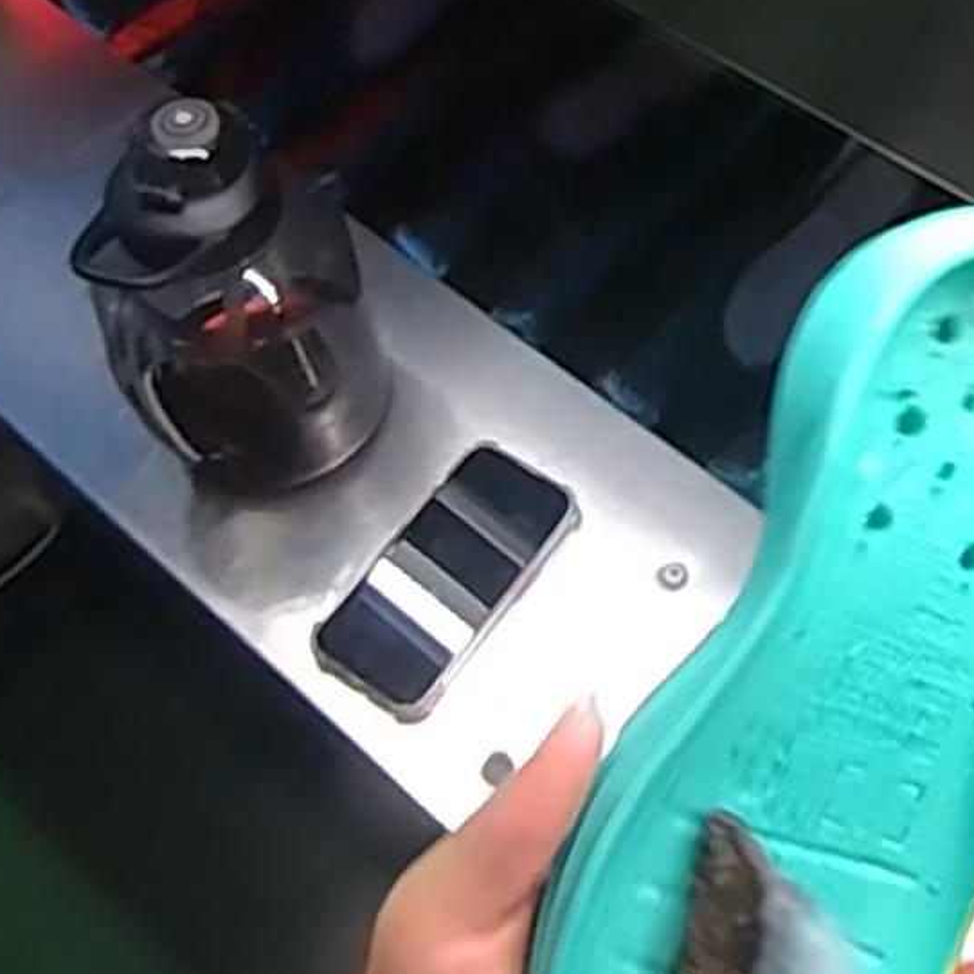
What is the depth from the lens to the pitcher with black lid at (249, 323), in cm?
65.0
